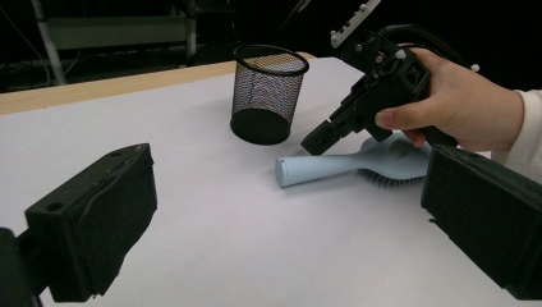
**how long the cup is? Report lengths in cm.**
Physically, the cup is about 12.8 cm in length.

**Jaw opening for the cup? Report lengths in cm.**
Side to side, the width of the cup is about 7.6 cm.

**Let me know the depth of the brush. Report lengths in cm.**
In this image, the depth of the brush is roughly 30.4 cm.

